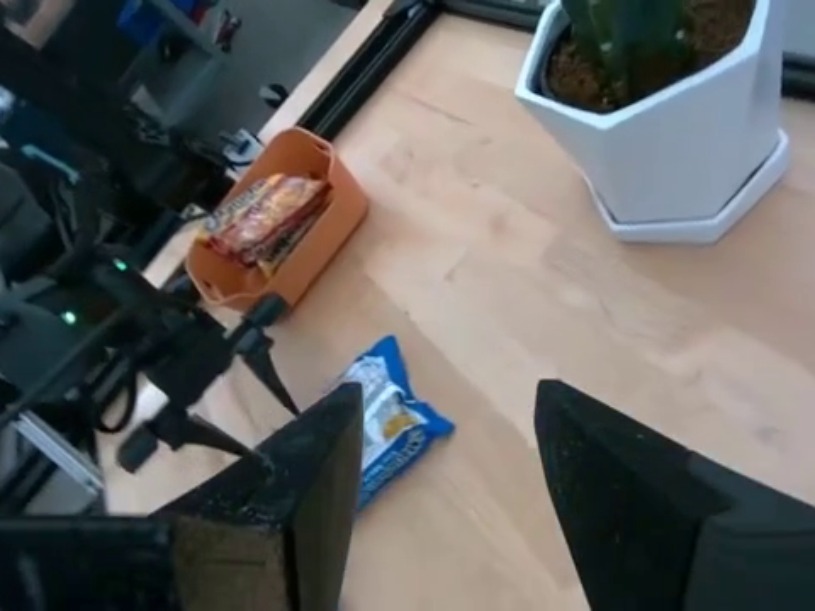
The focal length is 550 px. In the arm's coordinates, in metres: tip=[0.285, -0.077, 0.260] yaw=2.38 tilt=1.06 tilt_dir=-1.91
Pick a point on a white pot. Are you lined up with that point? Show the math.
White pot: pixel (664, 117)
Going straight down, the gripper lands at: (713, 560)
Gap right in the picture ≈ 0.055 m (measured parallel to the ground, though from here the point appears left of the landing spot)
Gap up in the picture ≈ 0.190 m
Picture right, in the arm's axes = (cos(yaw), sin(yaw)) = (cos(2.38), sin(2.38)) = (-0.724, 0.690)
Picture up, in the arm's axes = (-sin(yaw), cos(yaw)) = (-0.690, -0.724)
Move = gap right × picture right + gap up × picture up = 0.055 × (-0.724, 0.690) + 0.190 × (-0.690, -0.724) = (-0.171, -0.100) m
Goal = tip + move = (0.285, -0.077) + (-0.171, -0.100) = (0.114, -0.177) m
Length of the move = √((-0.171)² + (-0.100)²) = 0.198 m
Lined up (within 0.02 m)? 0.198 ≥ 0.02, so no
